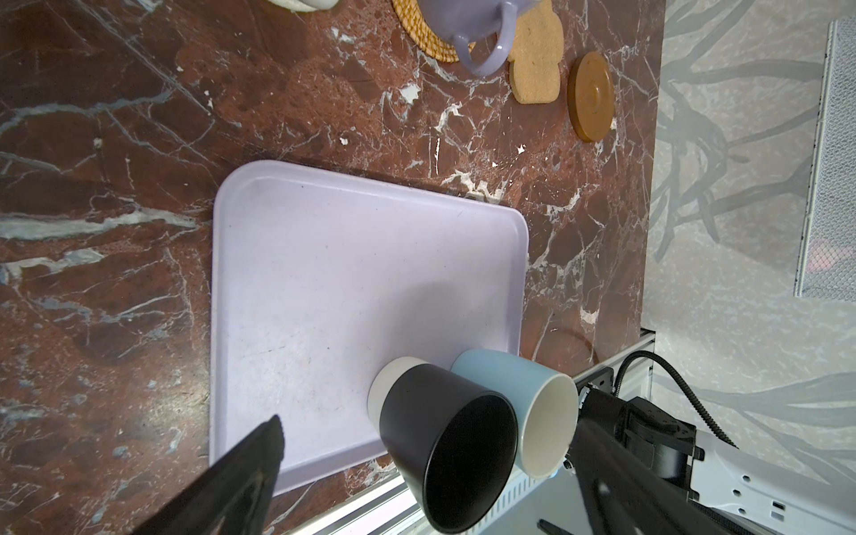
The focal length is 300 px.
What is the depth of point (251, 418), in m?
0.214
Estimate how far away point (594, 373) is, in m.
0.514
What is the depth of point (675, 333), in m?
0.642
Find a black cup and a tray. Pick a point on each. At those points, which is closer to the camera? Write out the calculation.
Black cup: at (447, 422), depth ≈ 18.5 cm
Tray: at (361, 272), depth ≈ 25.3 cm
Compare the depths: 18.5 < 25.3
Closer: black cup
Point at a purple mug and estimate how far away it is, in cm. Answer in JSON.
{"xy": [462, 21], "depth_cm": 24.2}
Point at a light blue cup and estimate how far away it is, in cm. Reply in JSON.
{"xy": [548, 437], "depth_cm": 26.8}
